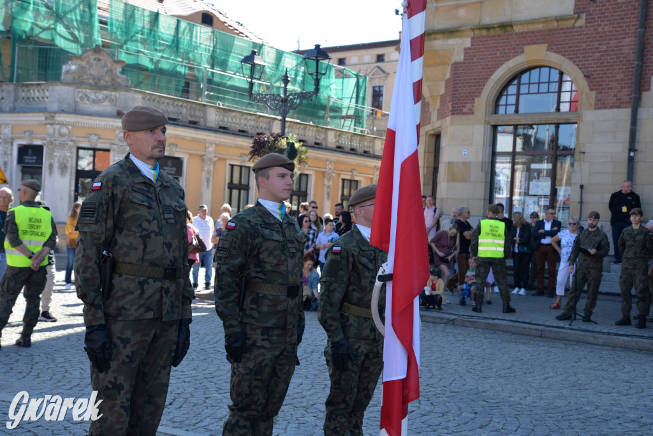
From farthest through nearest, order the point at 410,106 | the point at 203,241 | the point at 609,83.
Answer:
the point at 609,83
the point at 203,241
the point at 410,106

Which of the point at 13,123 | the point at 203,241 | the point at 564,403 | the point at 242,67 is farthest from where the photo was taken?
the point at 242,67

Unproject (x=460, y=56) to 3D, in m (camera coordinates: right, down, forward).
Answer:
(3.62, -4.37, 17.83)

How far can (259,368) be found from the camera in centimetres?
407

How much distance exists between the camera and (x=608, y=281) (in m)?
14.8

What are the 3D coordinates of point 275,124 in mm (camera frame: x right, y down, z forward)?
(-2450, -4443, 31406)

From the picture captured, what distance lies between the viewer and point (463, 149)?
17750mm

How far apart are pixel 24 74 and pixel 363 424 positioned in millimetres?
27041

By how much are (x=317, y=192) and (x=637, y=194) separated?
64.5ft

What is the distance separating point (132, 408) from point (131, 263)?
33.6 inches

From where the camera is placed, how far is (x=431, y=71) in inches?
725

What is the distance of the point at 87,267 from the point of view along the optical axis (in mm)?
3658

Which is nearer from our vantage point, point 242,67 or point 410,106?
point 410,106

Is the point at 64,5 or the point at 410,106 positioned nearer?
the point at 410,106

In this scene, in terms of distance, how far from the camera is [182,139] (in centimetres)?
2675

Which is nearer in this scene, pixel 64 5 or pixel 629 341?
pixel 629 341

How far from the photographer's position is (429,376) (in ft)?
24.3

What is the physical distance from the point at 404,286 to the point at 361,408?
3.49 ft

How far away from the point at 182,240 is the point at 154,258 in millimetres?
260

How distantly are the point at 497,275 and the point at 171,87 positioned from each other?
22455mm

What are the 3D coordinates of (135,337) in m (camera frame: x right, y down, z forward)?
(-1.09, 0.68, 3.77)

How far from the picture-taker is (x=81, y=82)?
24.2 m

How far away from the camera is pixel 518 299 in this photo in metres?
14.3
